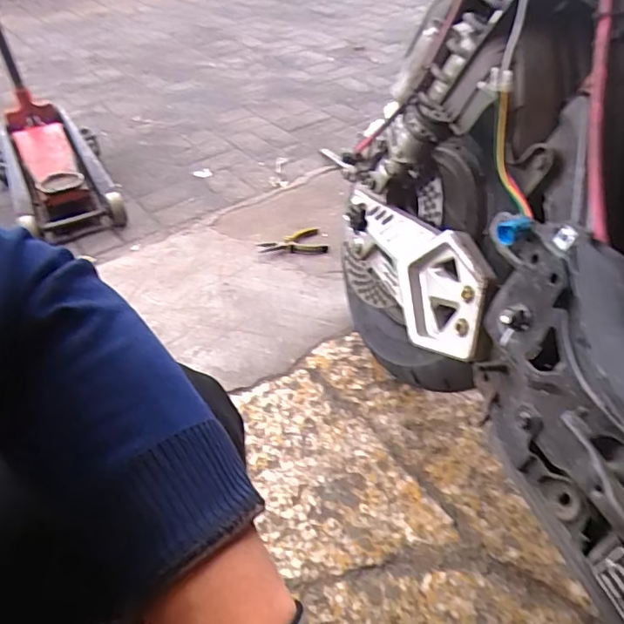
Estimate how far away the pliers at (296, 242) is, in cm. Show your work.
Edge pixels: (257, 245), (328, 245)
Real span parallel to the image plane ≈ 15.1 cm
Span in pixels = 328 - 257 = 71 px
Focal length ≈ 550 px
Distance = focal length * real span / span in pixels = 550 * 15.1 / 71 = 117.0 cm
